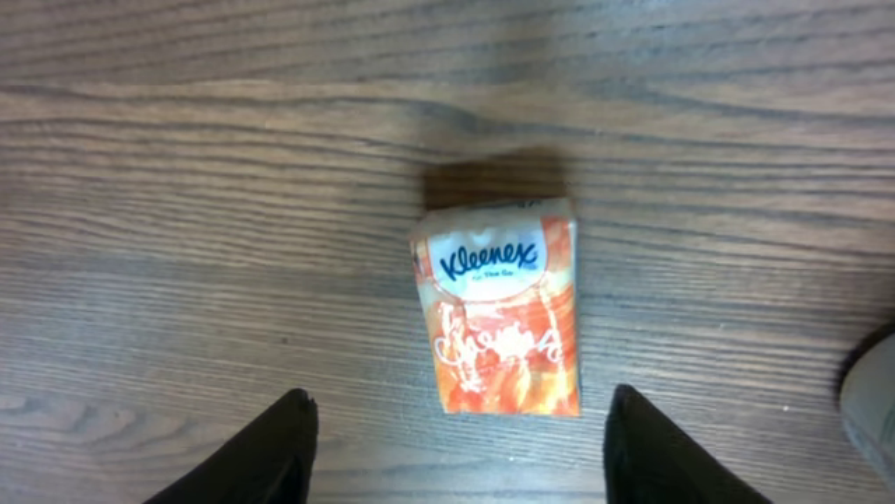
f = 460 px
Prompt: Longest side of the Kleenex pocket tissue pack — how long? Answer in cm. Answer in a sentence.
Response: Tip to tip, the Kleenex pocket tissue pack measures about 7.1 centimetres.

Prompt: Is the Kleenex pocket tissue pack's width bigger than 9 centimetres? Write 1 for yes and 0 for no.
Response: 0

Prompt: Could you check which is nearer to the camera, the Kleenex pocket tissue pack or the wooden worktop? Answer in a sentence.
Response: Between the wooden worktop and the Kleenex pocket tissue pack, the nearer to the camera turns out to be the Kleenex pocket tissue pack.

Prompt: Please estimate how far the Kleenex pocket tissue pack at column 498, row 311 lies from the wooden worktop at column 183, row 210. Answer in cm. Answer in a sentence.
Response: Between the Kleenex pocket tissue pack and the wooden worktop, the distance is 13.5 centimetres.

